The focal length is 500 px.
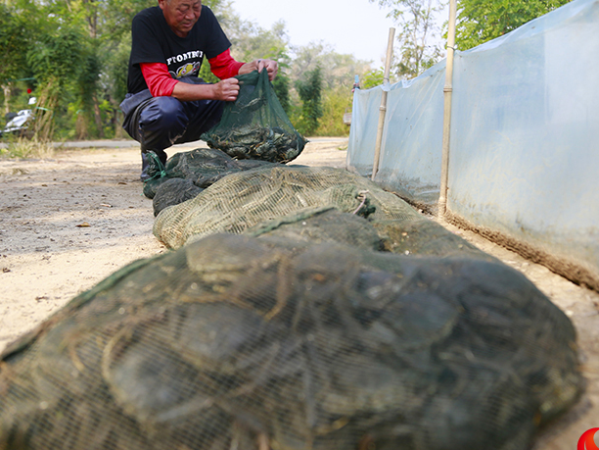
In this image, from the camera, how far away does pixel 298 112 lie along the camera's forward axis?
17.7m

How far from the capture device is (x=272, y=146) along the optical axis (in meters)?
3.61

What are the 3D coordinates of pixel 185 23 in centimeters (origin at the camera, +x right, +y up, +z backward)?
(-87, 153, -372)

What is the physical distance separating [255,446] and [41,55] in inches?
459

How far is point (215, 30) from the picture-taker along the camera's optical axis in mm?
4160

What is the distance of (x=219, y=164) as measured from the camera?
11.0ft

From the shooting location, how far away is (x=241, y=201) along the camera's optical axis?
7.20ft

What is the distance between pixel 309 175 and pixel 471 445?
5.32 ft

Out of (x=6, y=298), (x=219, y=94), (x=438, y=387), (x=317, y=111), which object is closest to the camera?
(x=438, y=387)

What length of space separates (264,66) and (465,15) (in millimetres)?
5509

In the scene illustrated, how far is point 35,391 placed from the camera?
3.33ft

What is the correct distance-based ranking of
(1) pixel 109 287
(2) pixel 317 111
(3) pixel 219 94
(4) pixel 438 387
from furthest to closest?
(2) pixel 317 111 → (3) pixel 219 94 → (1) pixel 109 287 → (4) pixel 438 387

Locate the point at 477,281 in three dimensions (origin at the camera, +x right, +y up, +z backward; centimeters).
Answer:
(41, -13, -116)

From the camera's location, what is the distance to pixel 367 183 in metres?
2.59

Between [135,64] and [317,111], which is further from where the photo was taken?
[317,111]

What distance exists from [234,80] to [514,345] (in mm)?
2983

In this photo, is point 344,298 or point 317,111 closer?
point 344,298

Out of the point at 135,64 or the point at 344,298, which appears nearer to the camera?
the point at 344,298

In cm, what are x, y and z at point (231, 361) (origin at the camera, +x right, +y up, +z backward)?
(-13, -27, -99)

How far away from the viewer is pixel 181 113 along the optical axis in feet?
12.4

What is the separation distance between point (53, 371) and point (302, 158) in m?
7.21

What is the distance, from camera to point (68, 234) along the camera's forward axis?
9.67 ft

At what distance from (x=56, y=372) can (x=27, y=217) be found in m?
2.76
